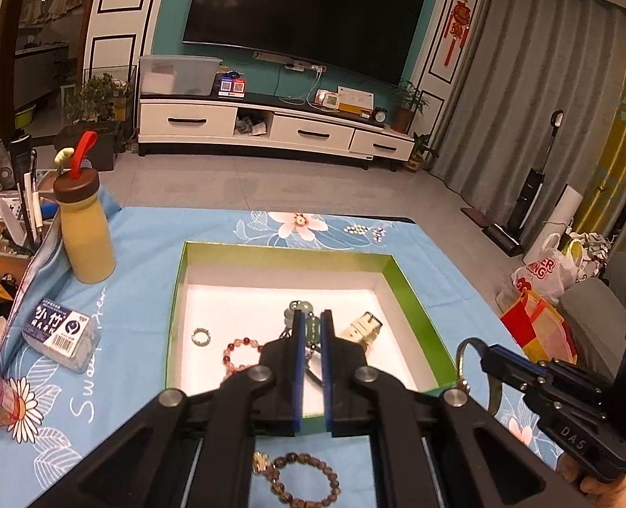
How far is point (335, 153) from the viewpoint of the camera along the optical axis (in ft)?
6.541

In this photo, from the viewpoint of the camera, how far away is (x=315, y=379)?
0.285 meters

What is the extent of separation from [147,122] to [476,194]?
8.616ft

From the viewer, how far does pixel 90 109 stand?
3.928 ft

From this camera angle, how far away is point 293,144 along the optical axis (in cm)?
184.1

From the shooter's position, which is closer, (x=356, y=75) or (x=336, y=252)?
(x=336, y=252)

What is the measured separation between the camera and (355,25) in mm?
1582

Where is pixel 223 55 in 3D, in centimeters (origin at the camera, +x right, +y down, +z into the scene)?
(-59.9, -132.0, 151.9)

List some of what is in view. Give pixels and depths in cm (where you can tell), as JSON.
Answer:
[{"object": "brown bead bracelet", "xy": [306, 481]}, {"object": "yellow bottle", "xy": [86, 229], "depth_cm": 26.3}, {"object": "green box", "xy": [414, 304], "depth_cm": 34.0}, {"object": "silver ring", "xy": [202, 336]}, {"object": "red bead bracelet", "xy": [241, 355]}, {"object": "tissue pack", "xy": [61, 336]}]

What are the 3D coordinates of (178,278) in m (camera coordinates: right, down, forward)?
(-0.135, 0.026, 0.265)

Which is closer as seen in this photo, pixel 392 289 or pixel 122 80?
pixel 392 289

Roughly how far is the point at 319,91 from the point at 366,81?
16.50 inches

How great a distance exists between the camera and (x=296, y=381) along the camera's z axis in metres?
0.079

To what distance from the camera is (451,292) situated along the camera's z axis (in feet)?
1.607

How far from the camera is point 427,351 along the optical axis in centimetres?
30.5

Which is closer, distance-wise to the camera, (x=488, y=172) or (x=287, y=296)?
(x=287, y=296)

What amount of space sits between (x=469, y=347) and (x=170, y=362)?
1.356 feet

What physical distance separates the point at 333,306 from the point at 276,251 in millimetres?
115
